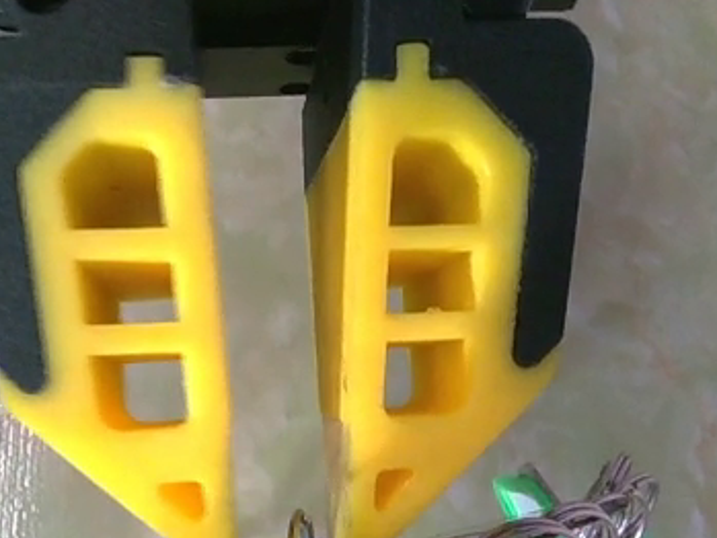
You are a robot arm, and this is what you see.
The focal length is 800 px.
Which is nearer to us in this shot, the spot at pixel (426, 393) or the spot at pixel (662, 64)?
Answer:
the spot at pixel (426, 393)
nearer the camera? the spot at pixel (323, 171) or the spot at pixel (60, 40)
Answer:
the spot at pixel (60, 40)
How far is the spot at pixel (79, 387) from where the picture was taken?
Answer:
0.088 meters
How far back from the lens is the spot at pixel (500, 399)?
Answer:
0.098 meters
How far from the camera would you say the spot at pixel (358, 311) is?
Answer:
0.092 meters
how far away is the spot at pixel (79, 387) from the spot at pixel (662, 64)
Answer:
0.352 meters
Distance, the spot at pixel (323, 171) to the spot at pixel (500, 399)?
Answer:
0.040 meters
